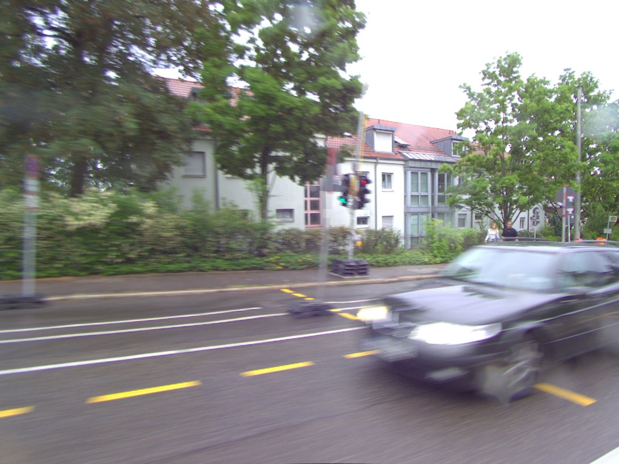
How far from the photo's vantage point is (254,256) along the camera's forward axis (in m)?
12.2

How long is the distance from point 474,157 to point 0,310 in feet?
71.8

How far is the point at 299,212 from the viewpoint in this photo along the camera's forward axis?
20845 mm

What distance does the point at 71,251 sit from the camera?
956 cm

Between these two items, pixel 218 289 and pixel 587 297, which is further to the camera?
pixel 218 289

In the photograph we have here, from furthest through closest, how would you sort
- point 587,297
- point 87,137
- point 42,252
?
point 87,137 → point 42,252 → point 587,297

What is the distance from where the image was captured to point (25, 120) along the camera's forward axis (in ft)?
38.9

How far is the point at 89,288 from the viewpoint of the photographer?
28.4 feet

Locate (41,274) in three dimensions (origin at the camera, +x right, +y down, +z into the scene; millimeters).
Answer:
(-6313, 966, 9464)

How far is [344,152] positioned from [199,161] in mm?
8072

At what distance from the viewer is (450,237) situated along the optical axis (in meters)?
17.2

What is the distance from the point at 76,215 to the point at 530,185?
21423 mm

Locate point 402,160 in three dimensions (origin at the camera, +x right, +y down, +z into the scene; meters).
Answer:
(6.16, -4.54, 24.85)

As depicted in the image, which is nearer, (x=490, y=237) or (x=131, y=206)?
(x=131, y=206)

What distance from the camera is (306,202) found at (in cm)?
2224

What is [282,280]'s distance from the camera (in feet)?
34.6

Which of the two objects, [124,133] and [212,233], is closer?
[124,133]

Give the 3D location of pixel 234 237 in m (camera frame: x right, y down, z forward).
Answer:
(-2.26, 0.17, 11.71)

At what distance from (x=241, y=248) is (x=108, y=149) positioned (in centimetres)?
425

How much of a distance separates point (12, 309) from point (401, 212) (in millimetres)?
21620

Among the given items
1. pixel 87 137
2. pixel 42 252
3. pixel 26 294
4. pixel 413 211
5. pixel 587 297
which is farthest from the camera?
pixel 413 211

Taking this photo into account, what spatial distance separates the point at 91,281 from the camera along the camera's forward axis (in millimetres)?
9515

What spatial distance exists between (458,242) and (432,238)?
218cm
